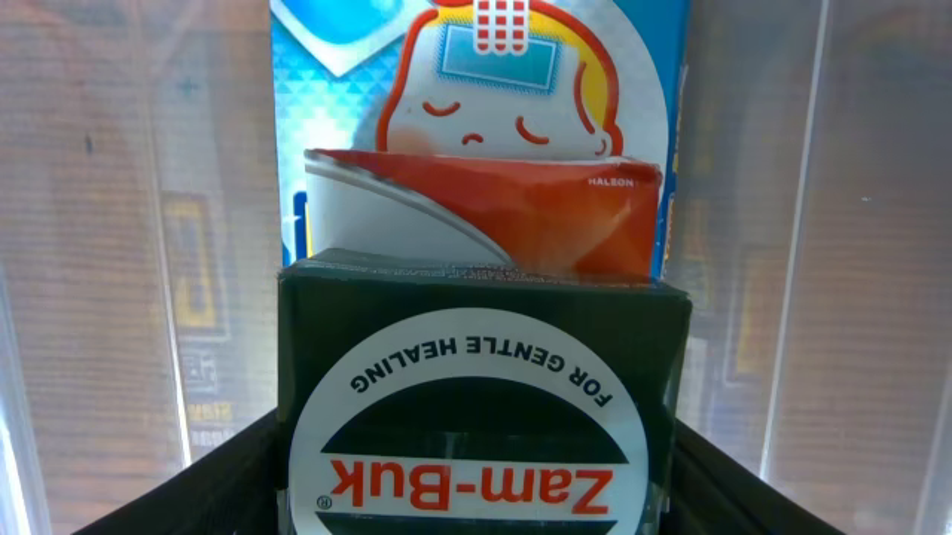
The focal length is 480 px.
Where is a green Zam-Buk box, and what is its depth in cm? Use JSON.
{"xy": [478, 384], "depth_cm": 7.1}
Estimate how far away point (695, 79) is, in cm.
15.0
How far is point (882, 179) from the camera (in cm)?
15.5
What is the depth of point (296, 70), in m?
0.120
